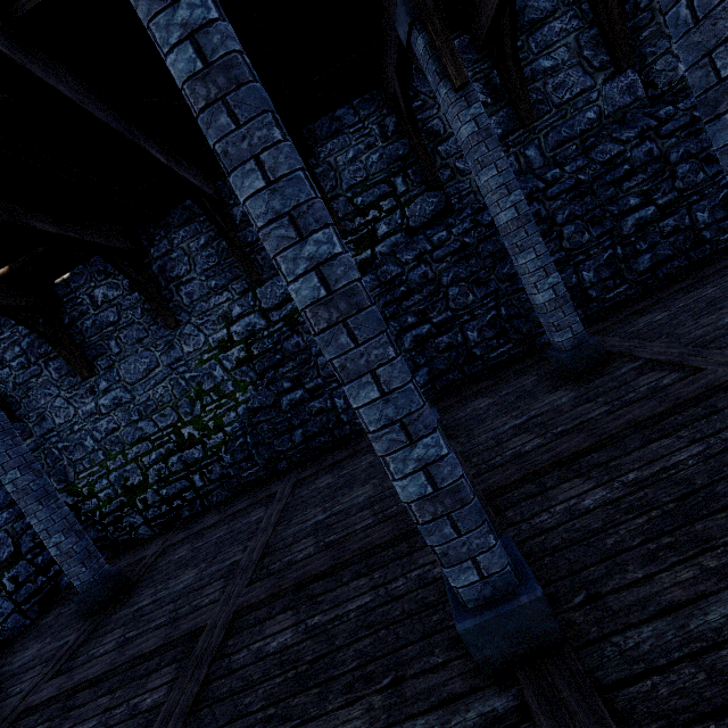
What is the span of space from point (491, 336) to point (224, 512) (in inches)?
252

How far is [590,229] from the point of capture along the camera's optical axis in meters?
6.82

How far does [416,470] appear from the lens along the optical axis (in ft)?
6.61

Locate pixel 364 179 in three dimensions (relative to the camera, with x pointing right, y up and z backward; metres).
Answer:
(0.01, 3.72, -7.32)

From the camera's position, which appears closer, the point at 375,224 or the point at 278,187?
the point at 278,187

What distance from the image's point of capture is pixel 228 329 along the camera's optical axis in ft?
25.8

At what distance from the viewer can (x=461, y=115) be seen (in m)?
4.75

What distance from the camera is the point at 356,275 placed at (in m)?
1.91

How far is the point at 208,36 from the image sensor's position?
1733mm

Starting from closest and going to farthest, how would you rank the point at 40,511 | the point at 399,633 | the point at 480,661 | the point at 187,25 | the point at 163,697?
the point at 187,25 < the point at 480,661 < the point at 399,633 < the point at 163,697 < the point at 40,511

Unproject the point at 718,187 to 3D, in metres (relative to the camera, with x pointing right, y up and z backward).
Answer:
(6.42, 3.21, -6.60)

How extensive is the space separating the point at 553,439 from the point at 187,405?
24.0 feet

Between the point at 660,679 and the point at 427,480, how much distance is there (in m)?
1.41

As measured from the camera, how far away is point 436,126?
7.03m

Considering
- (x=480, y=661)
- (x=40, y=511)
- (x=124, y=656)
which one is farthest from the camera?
(x=40, y=511)

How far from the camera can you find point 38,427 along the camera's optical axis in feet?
27.4

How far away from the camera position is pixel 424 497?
2033 mm

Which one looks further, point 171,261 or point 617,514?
point 171,261

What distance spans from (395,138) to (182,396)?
23.1ft

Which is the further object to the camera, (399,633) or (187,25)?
(399,633)

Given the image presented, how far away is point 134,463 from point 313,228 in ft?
28.9

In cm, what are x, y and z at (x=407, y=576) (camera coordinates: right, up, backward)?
(39, -188, -322)

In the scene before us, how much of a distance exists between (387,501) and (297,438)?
3.72 m
